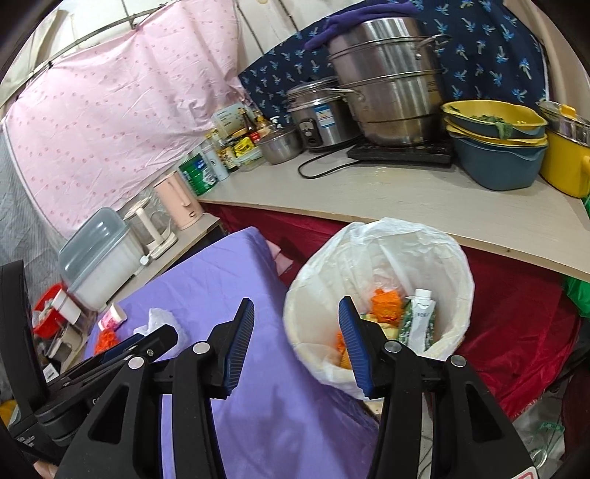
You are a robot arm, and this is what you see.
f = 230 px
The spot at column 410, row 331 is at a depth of 30.7 cm.
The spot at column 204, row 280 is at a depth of 48.9 cm.
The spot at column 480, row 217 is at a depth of 26.9 cm.
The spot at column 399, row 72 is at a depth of 32.5 cm.
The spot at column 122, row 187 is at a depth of 79.7 cm.
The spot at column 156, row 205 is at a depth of 95.6 cm.
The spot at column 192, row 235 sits 81.9 cm from the camera.
